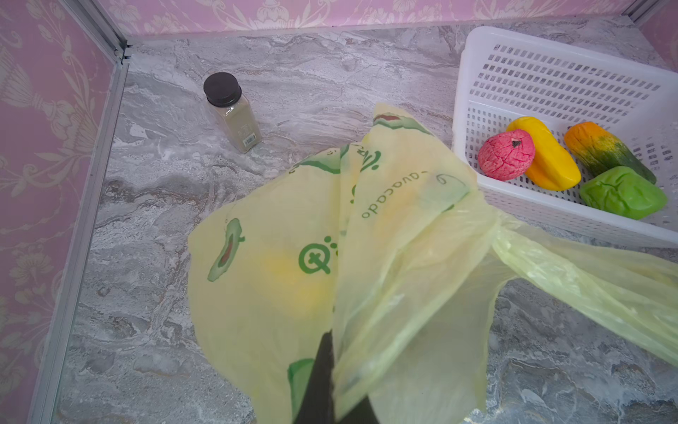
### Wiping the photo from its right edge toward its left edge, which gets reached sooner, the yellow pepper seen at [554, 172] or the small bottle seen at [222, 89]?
the yellow pepper

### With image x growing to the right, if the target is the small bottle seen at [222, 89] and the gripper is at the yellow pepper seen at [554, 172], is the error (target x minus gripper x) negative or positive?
negative

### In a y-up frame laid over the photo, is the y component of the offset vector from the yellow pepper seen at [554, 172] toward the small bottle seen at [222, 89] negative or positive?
positive

